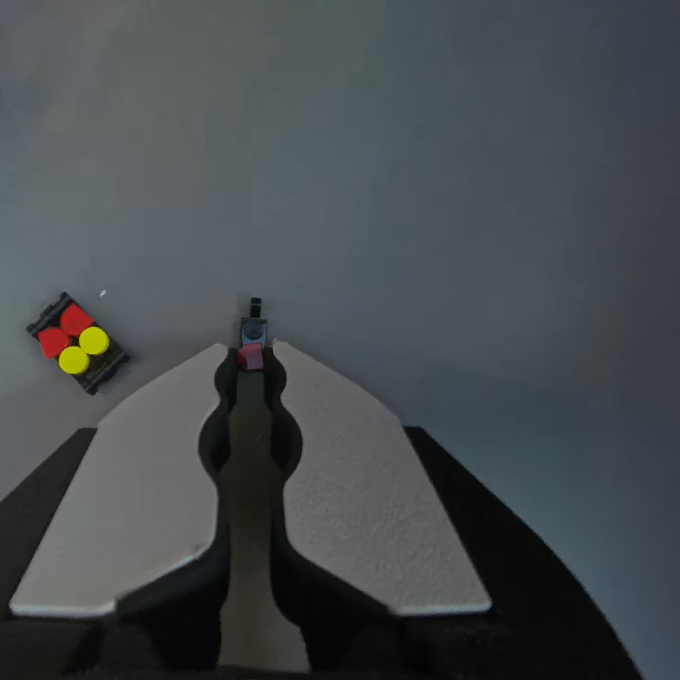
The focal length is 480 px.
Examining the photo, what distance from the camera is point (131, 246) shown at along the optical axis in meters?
0.146

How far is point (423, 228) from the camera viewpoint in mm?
161

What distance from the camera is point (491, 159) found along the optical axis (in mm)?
169

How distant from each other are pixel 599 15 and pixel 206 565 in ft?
0.680

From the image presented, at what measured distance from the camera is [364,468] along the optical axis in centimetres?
8.6

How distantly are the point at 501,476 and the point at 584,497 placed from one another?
0.024m

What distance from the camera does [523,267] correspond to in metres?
0.163

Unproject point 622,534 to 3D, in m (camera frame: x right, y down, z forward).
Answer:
(0.079, 0.057, 0.150)

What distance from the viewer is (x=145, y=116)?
156 millimetres

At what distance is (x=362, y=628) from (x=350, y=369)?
0.295 ft

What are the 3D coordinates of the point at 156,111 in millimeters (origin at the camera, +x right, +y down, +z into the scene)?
(-61, -74, 156)

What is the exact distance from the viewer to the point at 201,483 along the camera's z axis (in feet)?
0.254

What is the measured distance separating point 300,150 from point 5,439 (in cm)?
12.9

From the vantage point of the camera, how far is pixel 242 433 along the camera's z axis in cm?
13.9

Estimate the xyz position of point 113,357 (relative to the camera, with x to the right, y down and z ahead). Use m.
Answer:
(-0.067, 0.005, 0.131)

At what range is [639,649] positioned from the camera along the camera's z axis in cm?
14.3
